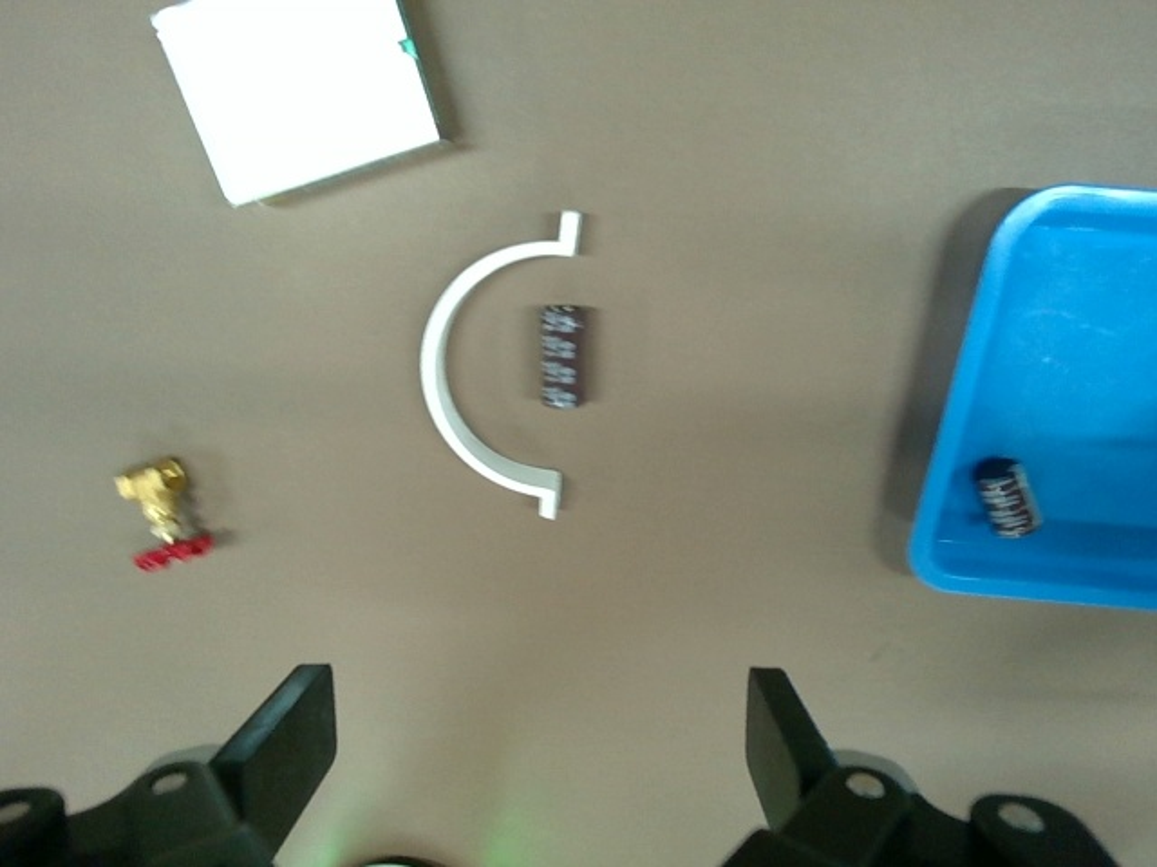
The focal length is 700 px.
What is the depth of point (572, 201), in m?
0.427
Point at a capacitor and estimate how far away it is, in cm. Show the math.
Pixel: (1002, 479)
Edges: (993, 458), (1019, 535)
Span in pixels = sqrt((1019 - 993)^2 + (535 - 458)^2) = 81 px
Real span: about 5.2 cm
Depth = focal length * real span / span in pixels = 700 * 5.2 / 81 = 44.9 cm
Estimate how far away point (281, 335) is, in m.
0.466
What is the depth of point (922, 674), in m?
0.535
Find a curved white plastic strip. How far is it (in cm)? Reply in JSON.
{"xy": [539, 483], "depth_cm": 47.3}
